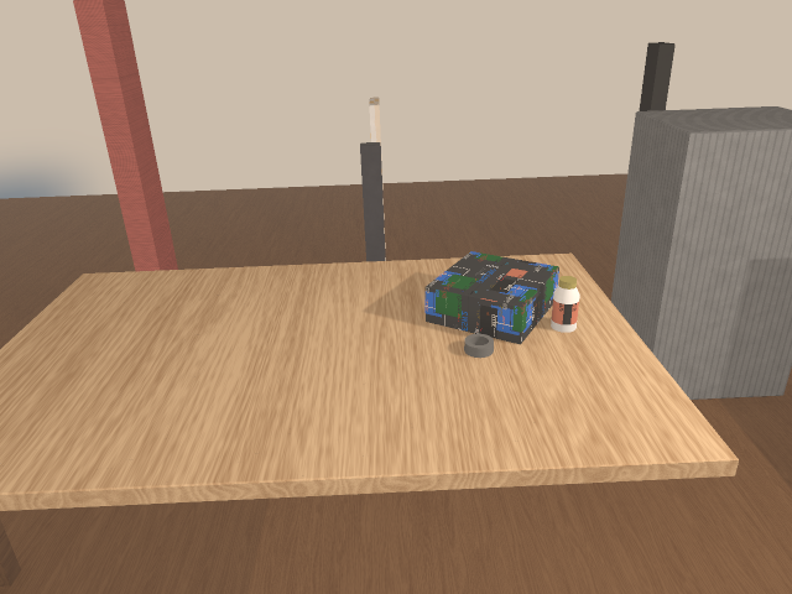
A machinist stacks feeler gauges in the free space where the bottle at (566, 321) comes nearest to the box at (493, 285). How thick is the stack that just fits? about 0.9 in
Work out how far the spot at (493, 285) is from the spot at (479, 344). about 4.8 in
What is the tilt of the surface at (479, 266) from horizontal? about 0 deg
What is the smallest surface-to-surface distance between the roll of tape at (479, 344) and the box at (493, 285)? about 1.0 in
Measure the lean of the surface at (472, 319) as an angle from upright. about 0 deg
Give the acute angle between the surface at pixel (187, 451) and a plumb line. about 90 deg
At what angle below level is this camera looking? about 25 deg
